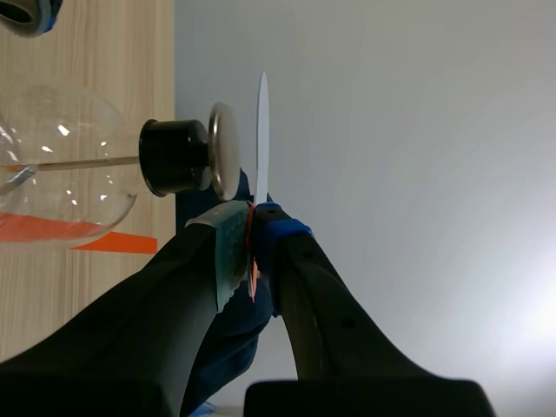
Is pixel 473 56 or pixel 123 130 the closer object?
pixel 123 130

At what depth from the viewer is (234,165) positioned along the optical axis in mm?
179

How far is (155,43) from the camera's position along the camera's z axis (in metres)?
0.459

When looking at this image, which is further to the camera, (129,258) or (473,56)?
(473,56)

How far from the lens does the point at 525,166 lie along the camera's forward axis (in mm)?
1009

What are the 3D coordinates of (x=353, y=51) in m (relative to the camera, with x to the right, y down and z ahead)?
(0.178, -0.397, 0.865)

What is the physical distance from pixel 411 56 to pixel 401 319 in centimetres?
103.9

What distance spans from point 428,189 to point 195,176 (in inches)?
40.36

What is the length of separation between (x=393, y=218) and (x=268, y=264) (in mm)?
1085

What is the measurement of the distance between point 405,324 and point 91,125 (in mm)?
1451

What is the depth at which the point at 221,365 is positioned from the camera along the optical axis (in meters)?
0.580

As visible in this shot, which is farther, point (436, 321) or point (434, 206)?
point (436, 321)

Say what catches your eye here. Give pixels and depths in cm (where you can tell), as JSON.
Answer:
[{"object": "white disc", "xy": [262, 130]}, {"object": "black stopper", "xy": [175, 156], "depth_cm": 15.9}, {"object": "electroscope", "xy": [61, 166]}]

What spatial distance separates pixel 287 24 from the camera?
836 millimetres

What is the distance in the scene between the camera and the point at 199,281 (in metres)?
0.087

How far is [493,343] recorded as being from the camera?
150.7cm

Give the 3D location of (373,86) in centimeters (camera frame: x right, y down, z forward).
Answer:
(23.9, -32.1, 90.5)

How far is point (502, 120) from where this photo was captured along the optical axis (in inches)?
37.07
